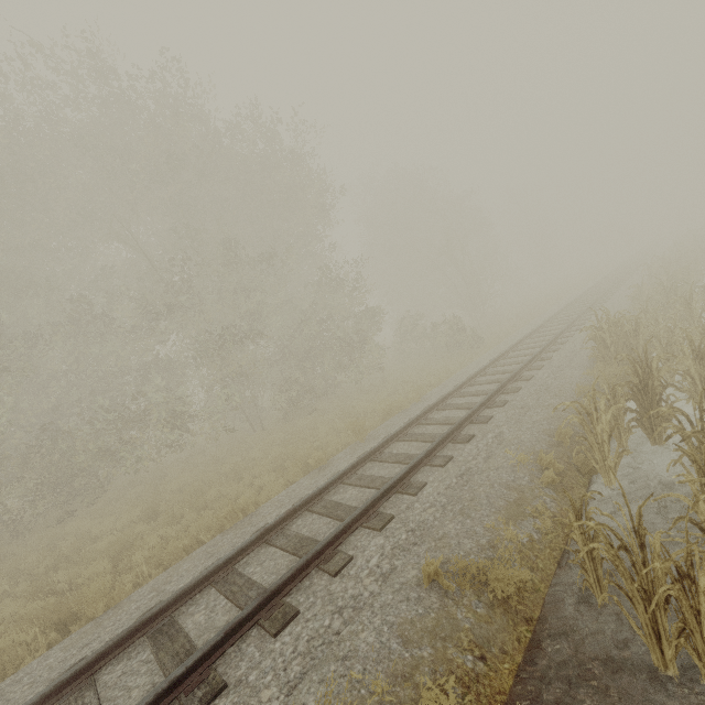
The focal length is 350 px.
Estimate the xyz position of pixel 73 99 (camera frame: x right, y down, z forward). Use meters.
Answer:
(-10.62, -9.61, 13.41)

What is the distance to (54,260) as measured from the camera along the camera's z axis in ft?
49.8

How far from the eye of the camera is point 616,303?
699 inches

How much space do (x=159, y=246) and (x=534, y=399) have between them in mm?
18085

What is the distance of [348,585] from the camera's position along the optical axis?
4.64m

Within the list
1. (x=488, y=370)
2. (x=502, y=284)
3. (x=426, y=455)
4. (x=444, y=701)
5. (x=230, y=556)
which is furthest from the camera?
(x=502, y=284)

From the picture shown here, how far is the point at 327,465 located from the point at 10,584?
906 cm

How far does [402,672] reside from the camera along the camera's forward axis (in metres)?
3.51

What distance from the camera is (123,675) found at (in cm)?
436

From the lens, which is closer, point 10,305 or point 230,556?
point 230,556

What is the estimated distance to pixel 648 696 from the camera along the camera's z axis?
3.15 meters

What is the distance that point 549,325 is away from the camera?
17.0 m

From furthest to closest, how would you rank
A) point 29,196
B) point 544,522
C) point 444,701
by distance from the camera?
point 29,196
point 544,522
point 444,701

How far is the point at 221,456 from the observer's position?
1486 cm

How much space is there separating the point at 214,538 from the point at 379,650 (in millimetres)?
4981

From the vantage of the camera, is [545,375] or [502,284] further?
[502,284]

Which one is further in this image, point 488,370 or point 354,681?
point 488,370

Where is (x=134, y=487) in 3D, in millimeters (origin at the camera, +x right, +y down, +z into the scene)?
(-8896, 5518, 14414)

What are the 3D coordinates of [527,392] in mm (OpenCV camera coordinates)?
(4651, 1071, 9391)

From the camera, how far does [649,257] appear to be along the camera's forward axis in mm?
34000

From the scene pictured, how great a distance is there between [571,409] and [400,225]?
2815cm

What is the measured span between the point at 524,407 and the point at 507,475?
3.04 meters
